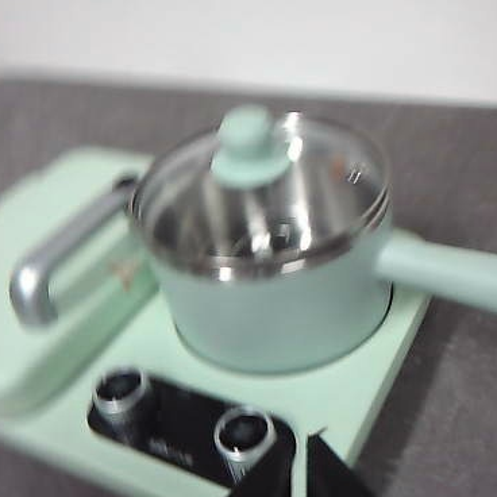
What lateral offset separates the lid near (262, 197) from the gripper's fingertips?
Answer:
Left: 1.9 centimetres
How far is the lid near (262, 197) beyond where the jaws currently end, along the gripper axis?
Options: 24.0 centimetres | 12.4 centimetres
Answer:
24.0 centimetres
vertical distance from gripper axis to the lid near (262, 197) (tool frame)?
Answer:
Up: 0.8 centimetres
